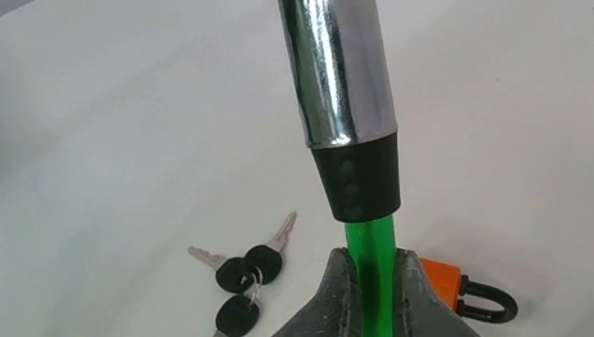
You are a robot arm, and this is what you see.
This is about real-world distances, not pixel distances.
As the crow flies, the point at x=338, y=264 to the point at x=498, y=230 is 21.1 cm.
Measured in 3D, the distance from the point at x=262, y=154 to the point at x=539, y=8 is 25.5 cm.
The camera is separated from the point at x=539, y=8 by 43.5 cm.
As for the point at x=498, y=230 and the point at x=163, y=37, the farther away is the point at x=163, y=37.
